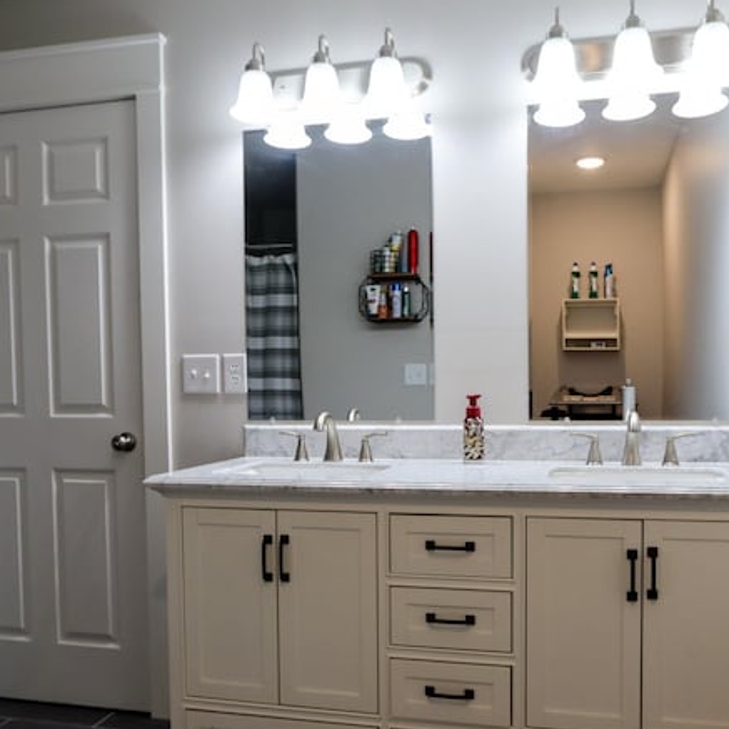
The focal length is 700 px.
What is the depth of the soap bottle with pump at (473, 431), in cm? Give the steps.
Edge pixels: (473, 393), (473, 461)
Real size ≈ 19.5 cm
Size in pixels = 461 - 393 = 68 px
Distance from the camera = focal length · real size / size in pixels = 700 · 19.5 / 68 = 200.7 cm
